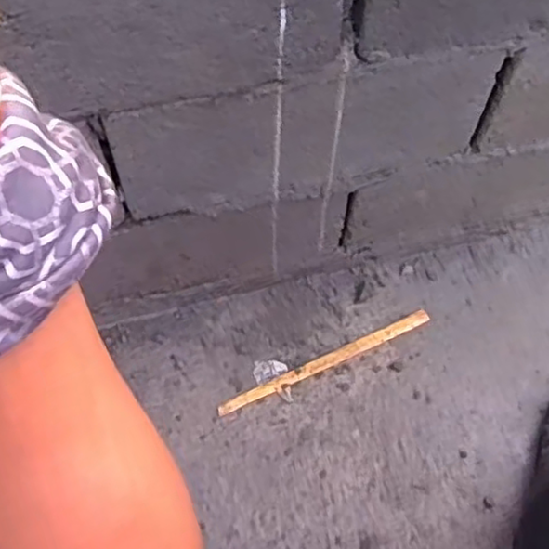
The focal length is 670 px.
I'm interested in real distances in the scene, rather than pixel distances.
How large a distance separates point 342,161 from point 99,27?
34.1cm

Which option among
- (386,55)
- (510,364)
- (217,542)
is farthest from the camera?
(510,364)

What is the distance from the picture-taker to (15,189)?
21.4 cm

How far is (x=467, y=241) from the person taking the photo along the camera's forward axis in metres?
1.07

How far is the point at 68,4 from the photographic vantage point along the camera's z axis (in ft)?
1.54

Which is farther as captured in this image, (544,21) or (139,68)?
(544,21)

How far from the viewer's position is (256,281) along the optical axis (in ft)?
3.27

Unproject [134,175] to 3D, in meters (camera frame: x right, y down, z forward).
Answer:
(-0.144, -0.103, 0.683)

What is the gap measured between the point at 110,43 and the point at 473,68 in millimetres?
366

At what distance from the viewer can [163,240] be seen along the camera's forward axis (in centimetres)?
82.4

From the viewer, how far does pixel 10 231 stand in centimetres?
21.3

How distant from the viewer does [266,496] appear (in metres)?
0.91

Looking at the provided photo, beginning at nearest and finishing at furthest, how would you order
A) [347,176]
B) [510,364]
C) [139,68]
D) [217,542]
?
[139,68] → [347,176] → [217,542] → [510,364]

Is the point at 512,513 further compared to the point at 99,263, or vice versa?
the point at 512,513

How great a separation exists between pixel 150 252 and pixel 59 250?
2.008 feet

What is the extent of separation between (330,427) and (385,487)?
0.10 metres

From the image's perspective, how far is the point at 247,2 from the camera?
51.1 cm

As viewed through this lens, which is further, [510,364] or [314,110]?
[510,364]

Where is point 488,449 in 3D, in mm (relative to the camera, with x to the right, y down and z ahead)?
(295, 239, 952)

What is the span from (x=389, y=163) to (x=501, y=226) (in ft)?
1.12

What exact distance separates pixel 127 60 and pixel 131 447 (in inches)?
13.58

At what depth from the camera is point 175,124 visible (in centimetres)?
62.8

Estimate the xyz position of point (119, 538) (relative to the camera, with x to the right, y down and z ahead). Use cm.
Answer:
(-6.6, 11.1, 29.2)
